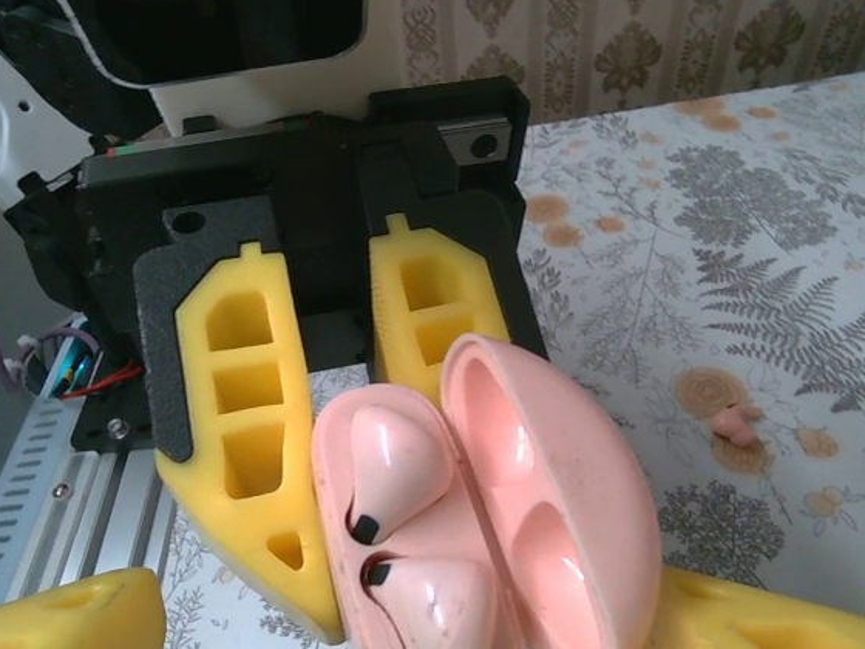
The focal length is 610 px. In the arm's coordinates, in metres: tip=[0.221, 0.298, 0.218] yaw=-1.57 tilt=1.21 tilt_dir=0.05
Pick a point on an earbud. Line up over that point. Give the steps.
Earbud: pixel (402, 464)
Going straight down, the gripper lands at: (386, 594)
Error right in the image ≈ 0.006 m
Error up in the image ≈ 0.005 m
Image right, in the arm's axes = (cos(yaw), sin(yaw)) = (cos(-1.57), sin(-1.57)) = (0.001, -1.000)
Image up, in the arm's axes = (-sin(yaw), cos(yaw)) = (1.000, 0.001)
Move = error right × image right + error up × image up = 0.006 × (0.001, -1.000) + 0.005 × (1.000, 0.001) = (0.005, -0.006) m
Target = tip + move = (0.221, 0.298) + (0.005, -0.006) = (0.226, 0.292) m
Length of the move = √(0.005² + (-0.006)²) = 0.008 m
Lined up to begin with (within 0.02 m)? 0.008 < 0.02, so yes
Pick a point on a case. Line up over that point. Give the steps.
Case: pixel (547, 504)
Going straight down, the gripper lands at: (386, 594)
Error right in the image ≈ 0.023 m
Error up in the image ≈ -0.002 m
Image right, in the arm's axes = (cos(yaw), sin(yaw)) = (cos(-1.57), sin(-1.57)) = (0.001, -1.000)
Image up, in the arm's axes = (-sin(yaw), cos(yaw)) = (1.000, 0.001)
Move = error right × image right + error up × image up = 0.023 × (0.001, -1.000) + (-0.002) × (1.000, 0.001) = (-0.002, -0.023) m
Target = tip + move = (0.221, 0.298) + (-0.002, -0.023) = (0.219, 0.275) m
Length of the move = √((-0.002)² + (-0.023)²) = 0.023 m
Lined up to begin with (within 0.02 m)? 0.023 ≥ 0.02, so no
